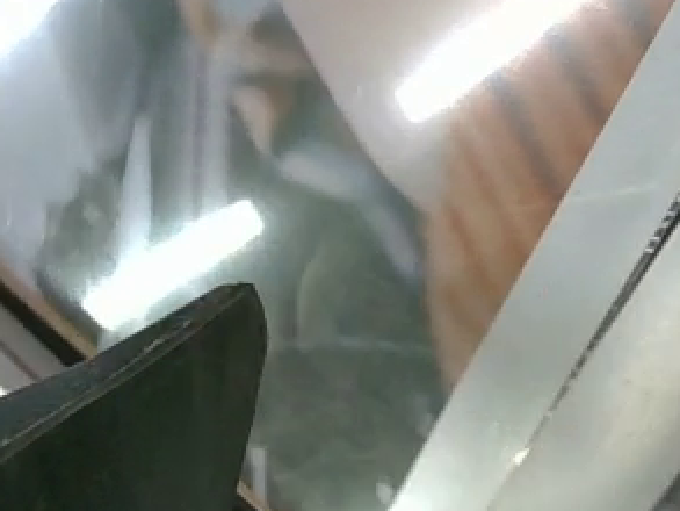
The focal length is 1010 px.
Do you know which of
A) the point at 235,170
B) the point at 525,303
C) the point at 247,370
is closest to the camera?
the point at 247,370

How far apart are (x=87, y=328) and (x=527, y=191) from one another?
0.12 m

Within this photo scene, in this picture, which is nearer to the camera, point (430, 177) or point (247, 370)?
point (247, 370)

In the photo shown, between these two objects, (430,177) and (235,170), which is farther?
(235,170)

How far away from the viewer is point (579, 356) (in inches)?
6.73

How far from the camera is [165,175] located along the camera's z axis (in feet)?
0.72

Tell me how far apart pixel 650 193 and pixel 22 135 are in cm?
14.9

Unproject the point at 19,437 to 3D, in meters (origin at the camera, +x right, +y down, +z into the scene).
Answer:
(-0.027, 0.016, 0.097)

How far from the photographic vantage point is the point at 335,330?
0.20 meters

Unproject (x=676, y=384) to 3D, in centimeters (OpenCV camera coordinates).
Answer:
(5.3, 2.1, 15.4)

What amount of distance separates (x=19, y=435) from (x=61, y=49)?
151 mm

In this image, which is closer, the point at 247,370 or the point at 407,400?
the point at 247,370

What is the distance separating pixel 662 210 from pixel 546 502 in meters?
0.05

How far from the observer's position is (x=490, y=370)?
18.2 centimetres

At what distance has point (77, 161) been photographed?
0.774 feet

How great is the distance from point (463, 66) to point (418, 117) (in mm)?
13

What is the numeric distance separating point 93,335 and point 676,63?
0.483 feet

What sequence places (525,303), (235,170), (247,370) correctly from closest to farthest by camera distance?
(247,370) → (525,303) → (235,170)

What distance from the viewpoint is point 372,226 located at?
0.19 metres

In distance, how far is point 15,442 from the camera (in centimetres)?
9.6

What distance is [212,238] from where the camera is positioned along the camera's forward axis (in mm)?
216

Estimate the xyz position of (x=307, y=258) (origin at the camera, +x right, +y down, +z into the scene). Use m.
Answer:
(-0.005, 0.000, 0.202)

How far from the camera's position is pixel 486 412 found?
0.605ft
